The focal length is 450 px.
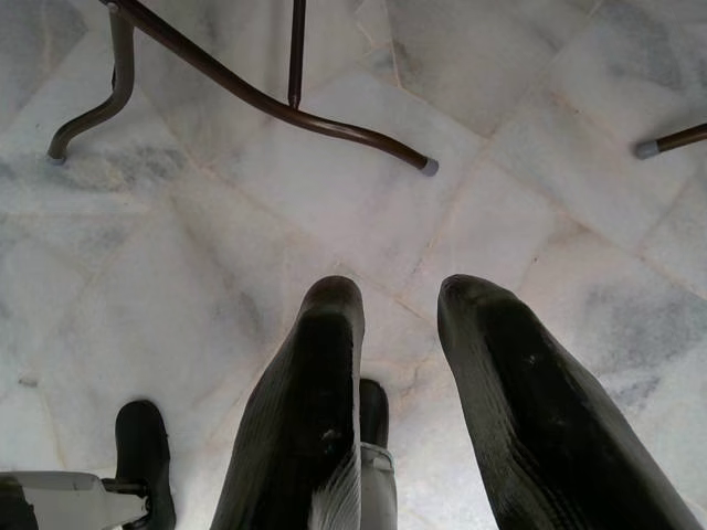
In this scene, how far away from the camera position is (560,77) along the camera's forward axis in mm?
729

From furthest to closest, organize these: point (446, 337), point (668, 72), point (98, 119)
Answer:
point (668, 72)
point (98, 119)
point (446, 337)

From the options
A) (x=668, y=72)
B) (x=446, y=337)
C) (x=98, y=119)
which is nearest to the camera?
(x=446, y=337)

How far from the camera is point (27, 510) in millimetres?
379

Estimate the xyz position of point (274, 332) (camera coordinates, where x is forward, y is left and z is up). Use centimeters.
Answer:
(67.1, 12.0, -10.5)

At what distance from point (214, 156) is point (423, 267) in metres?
0.388

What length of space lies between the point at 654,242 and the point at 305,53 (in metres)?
0.637

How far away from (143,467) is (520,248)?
0.618m

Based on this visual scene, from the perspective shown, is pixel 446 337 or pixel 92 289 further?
pixel 92 289

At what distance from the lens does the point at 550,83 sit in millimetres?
727

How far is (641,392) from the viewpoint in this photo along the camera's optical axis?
626 mm

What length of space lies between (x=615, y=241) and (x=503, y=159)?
208 millimetres

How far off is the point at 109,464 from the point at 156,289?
262mm

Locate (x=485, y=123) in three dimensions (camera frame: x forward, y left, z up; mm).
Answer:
(717, -213, 227)

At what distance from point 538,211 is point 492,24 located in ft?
1.127

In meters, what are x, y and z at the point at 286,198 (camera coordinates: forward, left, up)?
(0.711, 0.108, 0.104)

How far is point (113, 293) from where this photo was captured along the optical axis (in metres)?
0.703

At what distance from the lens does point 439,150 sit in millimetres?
711

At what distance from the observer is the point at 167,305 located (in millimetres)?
691

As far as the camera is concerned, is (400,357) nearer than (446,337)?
No

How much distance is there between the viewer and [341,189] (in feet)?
2.322

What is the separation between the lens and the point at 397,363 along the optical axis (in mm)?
651
